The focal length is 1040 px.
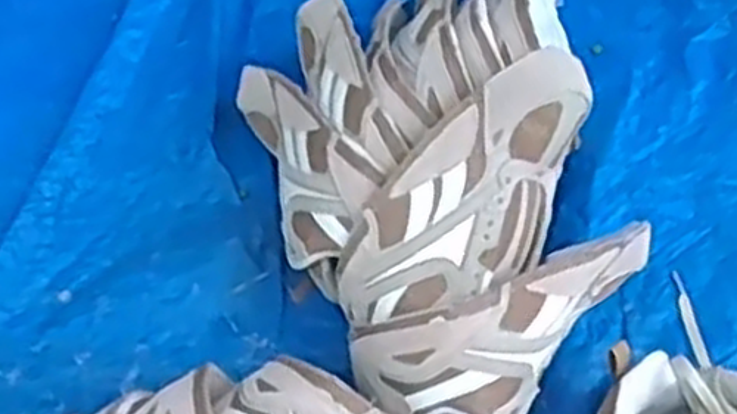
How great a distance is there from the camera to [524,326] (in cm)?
65.7

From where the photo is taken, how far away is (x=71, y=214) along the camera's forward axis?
91.0 cm

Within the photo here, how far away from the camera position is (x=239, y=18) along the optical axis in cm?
97.9

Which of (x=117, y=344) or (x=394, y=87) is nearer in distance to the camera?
(x=394, y=87)

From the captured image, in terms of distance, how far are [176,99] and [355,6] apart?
0.182m

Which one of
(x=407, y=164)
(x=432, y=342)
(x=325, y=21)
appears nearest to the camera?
(x=432, y=342)

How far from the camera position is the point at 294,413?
0.632 metres

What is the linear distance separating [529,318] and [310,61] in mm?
288

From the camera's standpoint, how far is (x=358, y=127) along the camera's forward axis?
733mm

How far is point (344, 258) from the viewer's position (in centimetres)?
71.6

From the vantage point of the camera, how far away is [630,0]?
94.2 centimetres

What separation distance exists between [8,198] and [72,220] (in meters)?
0.065

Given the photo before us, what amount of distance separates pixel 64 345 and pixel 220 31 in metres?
0.315

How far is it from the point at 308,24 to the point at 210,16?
175mm

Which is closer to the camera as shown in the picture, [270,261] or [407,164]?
[407,164]

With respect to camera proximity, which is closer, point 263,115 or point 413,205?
point 413,205

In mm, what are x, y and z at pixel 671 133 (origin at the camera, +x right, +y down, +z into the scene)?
(258, -63, 866)

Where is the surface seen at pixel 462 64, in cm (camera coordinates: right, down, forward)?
(6.7, -10.2, 73.9)

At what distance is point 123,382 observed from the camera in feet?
2.706

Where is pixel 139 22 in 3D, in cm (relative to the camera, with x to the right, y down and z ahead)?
(-21.2, -17.2, 99.0)

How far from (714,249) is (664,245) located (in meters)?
0.040

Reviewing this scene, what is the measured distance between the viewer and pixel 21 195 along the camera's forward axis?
0.914m

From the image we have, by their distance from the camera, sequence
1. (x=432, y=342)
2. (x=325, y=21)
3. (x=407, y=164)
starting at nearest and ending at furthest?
1. (x=432, y=342)
2. (x=407, y=164)
3. (x=325, y=21)
